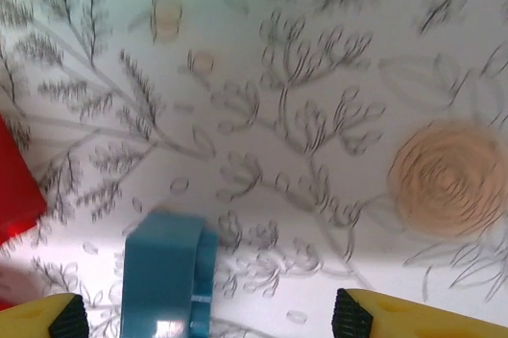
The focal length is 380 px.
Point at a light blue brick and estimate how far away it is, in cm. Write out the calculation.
Pixel: (164, 310)
Edge pixels: (122, 302), (209, 308)
Size in pixels = √((209 − 122)² + (308 − 302)²) = 87 px
Actual size ≈ 2.5 cm
Distance from the camera = focal length × actual size ÷ size in pixels = 380 × 2.5 ÷ 87 = 10.9 cm
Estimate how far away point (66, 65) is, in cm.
12.7
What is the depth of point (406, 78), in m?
0.119
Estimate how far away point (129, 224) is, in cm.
13.2
